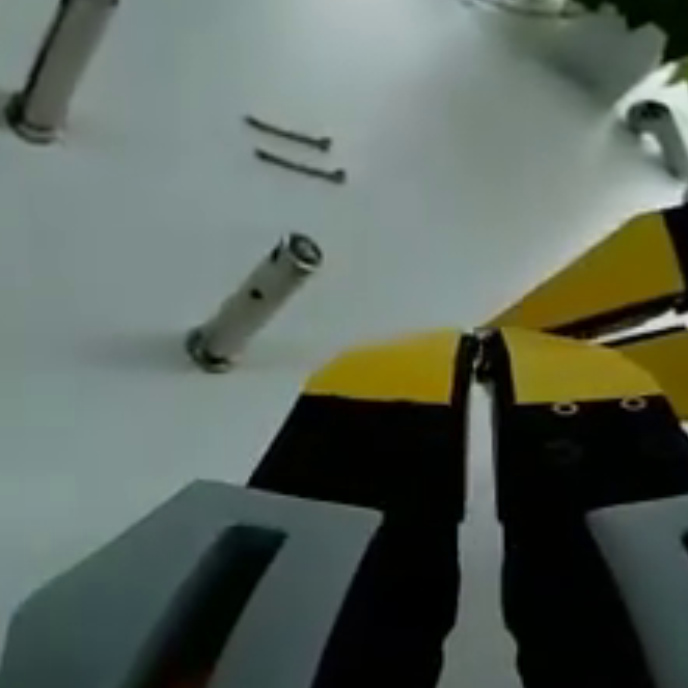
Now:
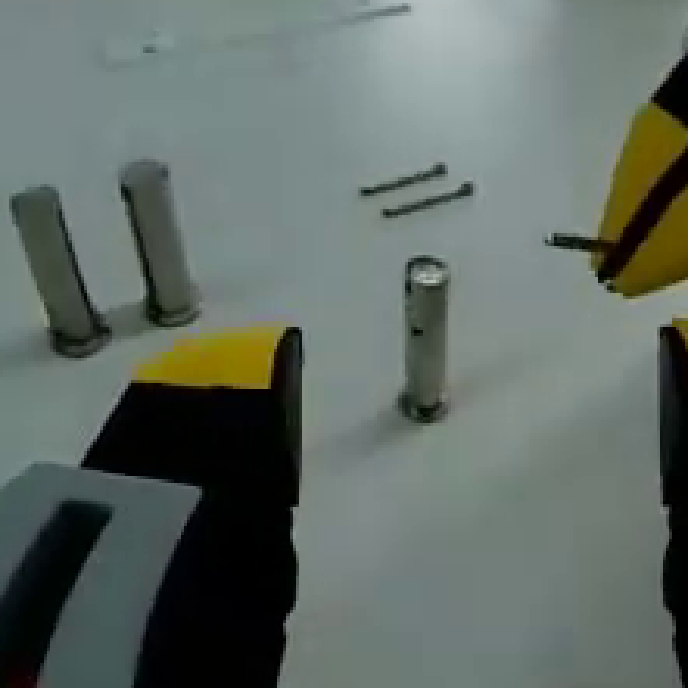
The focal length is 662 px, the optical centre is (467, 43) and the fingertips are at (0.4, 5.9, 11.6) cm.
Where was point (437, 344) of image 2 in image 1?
[264, 313]
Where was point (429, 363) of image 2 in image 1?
[243, 324]
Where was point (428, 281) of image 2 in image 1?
[302, 264]
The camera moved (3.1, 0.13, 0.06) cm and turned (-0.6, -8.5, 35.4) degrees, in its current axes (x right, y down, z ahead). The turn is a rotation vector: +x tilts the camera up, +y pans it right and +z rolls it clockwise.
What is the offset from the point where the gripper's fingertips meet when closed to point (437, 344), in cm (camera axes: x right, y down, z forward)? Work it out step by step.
Same point in image 1: (264, 313)
Lens distortion: large, but it mostly cancels out here
Corrected for the turn = (264, 313) rotated by (0.6, 8.5, -35.4) degrees = (548, 339)
Parallax in x = 548 − 437 = 111 px
Pixels from centre = 548 − 467 = 81 px
Depth = (focal length × move right − pixels from centre × move ahead) / parallax = (662 × 3.1 − 81 × 0.06) / 111 = (2052.2 − 4.86) / 111 = 2047.34 / 111 = 18.4 cm
Right of the camera ≈ -0.9 cm
Down from the camera ≈ 9.1 cm
Offset = (right, down, depth) − fingertips = (-0.9, 9.1, 18.4) − (0.4, 5.9, 11.6) = (-1.3, 3.2, 6.8) cm
If I closed now, would that point be between the fingertips? no
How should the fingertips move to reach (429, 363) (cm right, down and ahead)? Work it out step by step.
Same point in image 1: (243, 324)
Lens distortion: large, but it mostly cancels out here
Corrected for the turn = (243, 324) rotated by (0.6, 8.5, -35.4) degrees = (537, 358)
Parallax in x = 537 − 429 = 108 px
Pixels from centre = 537 − 467 = 70 px
Depth = (focal length × move right − pixels from centre × move ahead) / parallax = (662 × 3.1 − 70 × 0.06) / 108 = (2052.2 − 4.2) / 108 = 2048 / 108 = 19.0 cm
Right of the camera ≈ -1.2 cm
Down from the camera ≈ 10.1 cm
Offset = (right, down, depth) − fingertips = (-1.2, 10.1, 19.0) − (0.4, 5.9, 11.6) = (-1.6, 4.2, 7.4) cm
If I closed now, would that point be between the fingertips? no
